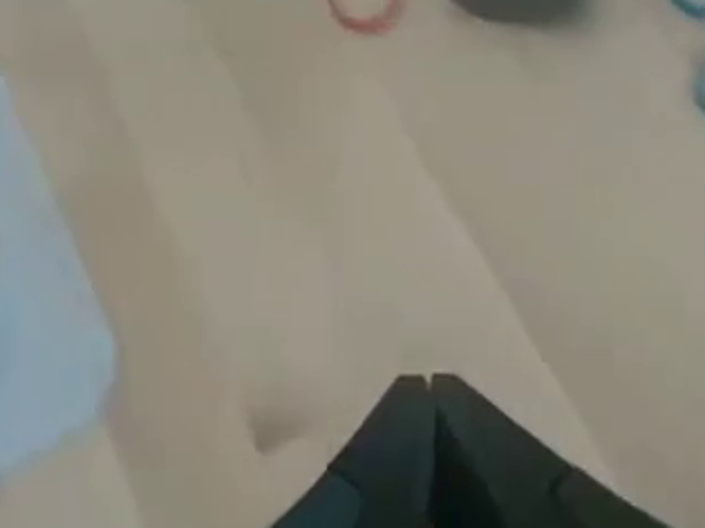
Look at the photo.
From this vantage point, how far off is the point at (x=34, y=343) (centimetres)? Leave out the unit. 26.6
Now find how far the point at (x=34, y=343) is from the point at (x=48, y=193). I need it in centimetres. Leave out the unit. 6.2
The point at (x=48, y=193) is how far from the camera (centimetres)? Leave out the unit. 29.0
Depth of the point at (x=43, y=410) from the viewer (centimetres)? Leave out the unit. 25.6
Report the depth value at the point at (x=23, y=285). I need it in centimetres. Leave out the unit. 27.6
